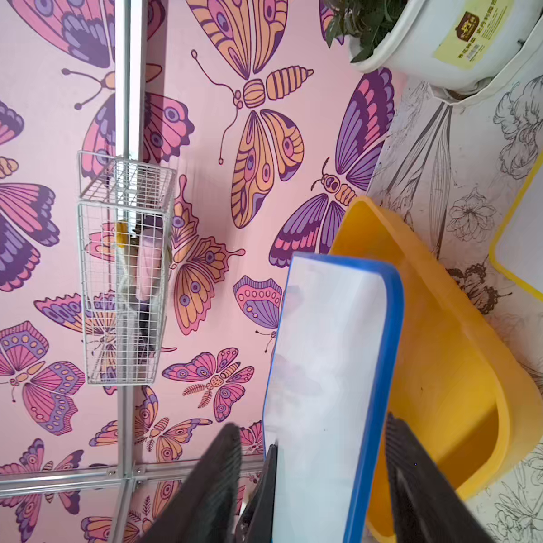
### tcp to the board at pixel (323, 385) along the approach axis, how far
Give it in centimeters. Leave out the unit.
6.4

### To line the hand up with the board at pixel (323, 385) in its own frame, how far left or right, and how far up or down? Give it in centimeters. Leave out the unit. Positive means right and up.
(0.5, -4.5)

